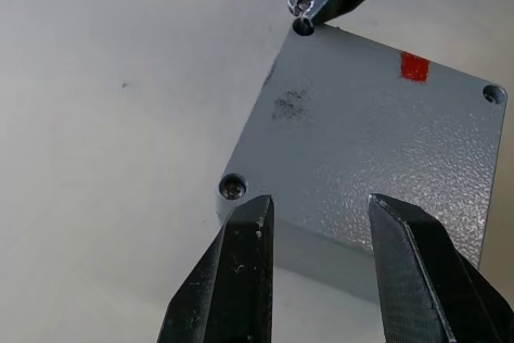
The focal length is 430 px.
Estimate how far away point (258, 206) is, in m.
0.09
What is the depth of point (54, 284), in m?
0.16
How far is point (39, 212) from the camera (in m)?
0.17
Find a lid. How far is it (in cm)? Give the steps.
Location: (368, 142)
Edge pixels: (244, 126), (488, 212)
Span in pixels = √((488 − 244)² + (212 − 126)²) = 259 px
Actual span ≈ 7.5 cm
Depth = focal length × actual span / span in pixels = 430 × 7.5 / 259 = 12.5 cm
